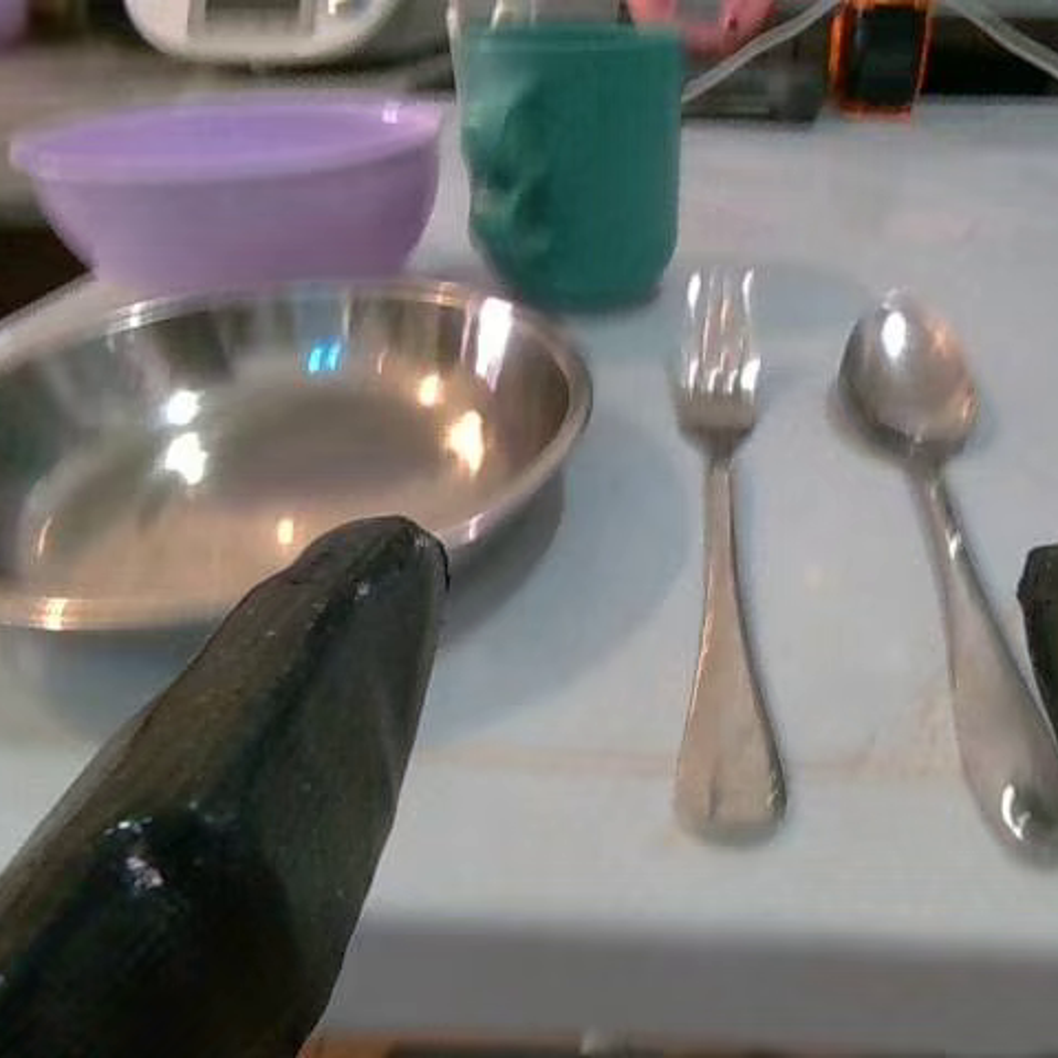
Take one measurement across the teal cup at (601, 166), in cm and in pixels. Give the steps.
Actual size ≈ 7.4 cm
Opposite edges: (466, 166), (679, 166)
Size in the image = 679 - 466 = 213 px
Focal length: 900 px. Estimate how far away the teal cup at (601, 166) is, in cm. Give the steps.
Distance = focal length × actual size / size in the image = 900 × 7.4 / 213 = 31.3 cm
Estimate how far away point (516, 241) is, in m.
0.318
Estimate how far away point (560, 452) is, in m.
0.202
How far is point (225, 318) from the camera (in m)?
0.261
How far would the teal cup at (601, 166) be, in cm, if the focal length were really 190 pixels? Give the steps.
Distance = focal length × actual size / size in the image = 190 × 7.4 / 213 = 6.6 cm
